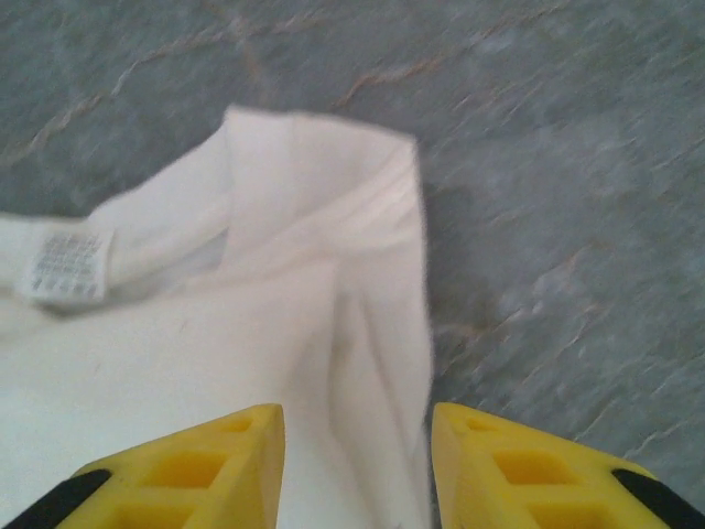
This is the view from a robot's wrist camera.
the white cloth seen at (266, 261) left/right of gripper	Left
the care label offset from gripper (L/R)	Left: 10.3 cm
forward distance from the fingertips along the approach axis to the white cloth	4.9 cm
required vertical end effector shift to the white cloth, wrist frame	Up: 1.5 cm
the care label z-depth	14.9 cm
